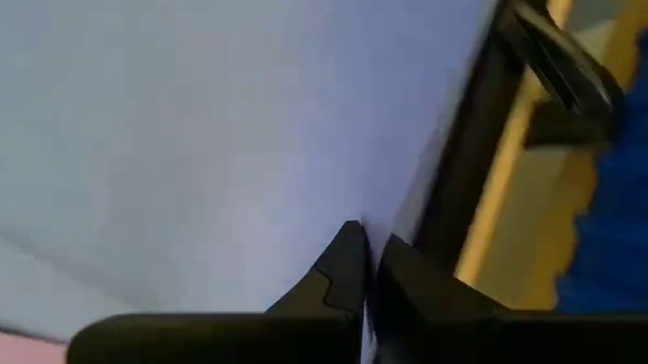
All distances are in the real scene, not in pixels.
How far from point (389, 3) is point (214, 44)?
8.8cm

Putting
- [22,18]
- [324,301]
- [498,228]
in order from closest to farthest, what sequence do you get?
[324,301] < [22,18] < [498,228]

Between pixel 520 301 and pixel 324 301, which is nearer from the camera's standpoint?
pixel 324 301

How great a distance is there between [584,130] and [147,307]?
9.23 inches

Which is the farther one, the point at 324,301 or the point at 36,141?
the point at 36,141

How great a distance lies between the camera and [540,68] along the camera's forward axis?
0.17 m

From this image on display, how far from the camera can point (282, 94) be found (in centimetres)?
17.6

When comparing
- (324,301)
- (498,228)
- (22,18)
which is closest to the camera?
(324,301)

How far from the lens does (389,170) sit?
0.18 meters

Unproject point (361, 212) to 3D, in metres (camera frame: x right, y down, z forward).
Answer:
(0.019, 0.015, 0.184)

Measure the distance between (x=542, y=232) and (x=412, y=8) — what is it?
0.14 m

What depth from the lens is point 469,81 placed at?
183mm

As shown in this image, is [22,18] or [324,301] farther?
[22,18]

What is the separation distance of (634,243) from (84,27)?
0.835 feet

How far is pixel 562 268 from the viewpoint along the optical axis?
0.18 metres

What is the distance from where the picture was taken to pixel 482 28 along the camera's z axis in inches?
7.19

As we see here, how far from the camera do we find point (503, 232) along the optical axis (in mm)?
198

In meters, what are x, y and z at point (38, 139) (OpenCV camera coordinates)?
(-0.128, -0.019, 0.162)

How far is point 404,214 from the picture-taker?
18.8 centimetres

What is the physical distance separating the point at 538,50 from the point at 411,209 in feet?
0.32

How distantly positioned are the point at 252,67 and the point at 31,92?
0.318 feet

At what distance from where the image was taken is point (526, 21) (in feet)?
0.53

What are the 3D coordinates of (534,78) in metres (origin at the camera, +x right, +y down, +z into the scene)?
(0.108, -0.053, 0.179)
